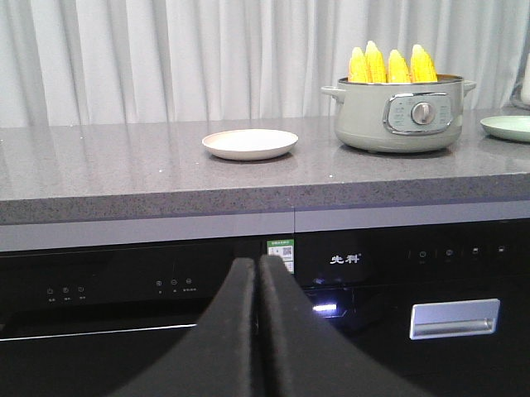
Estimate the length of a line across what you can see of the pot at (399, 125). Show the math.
Physical span ≈ 12.4 cm
Edge pixels: (398, 83), (401, 152)
Apparent span = √((401 - 398)² + (152 - 83)²) = 69 px
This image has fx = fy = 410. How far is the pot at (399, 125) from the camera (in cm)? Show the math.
Depth = focal length · physical span / apparent span = 410 · 12.4 / 69 = 73.7 cm
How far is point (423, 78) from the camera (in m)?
0.852
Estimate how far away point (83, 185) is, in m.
0.680
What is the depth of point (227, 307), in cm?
8.8
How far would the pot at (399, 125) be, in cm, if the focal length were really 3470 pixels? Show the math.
Depth = focal length · physical span / apparent span = 3470 · 12.4 / 69 = 623.6 cm
